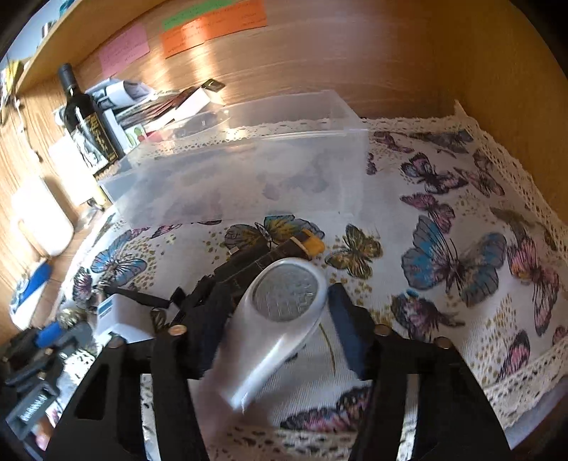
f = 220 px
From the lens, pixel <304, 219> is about 7 in away.
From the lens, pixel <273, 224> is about 7 in away.
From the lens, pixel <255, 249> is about 6 in away.
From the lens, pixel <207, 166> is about 6 in away.
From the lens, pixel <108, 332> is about 4 in away.
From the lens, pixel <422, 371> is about 2 in away.
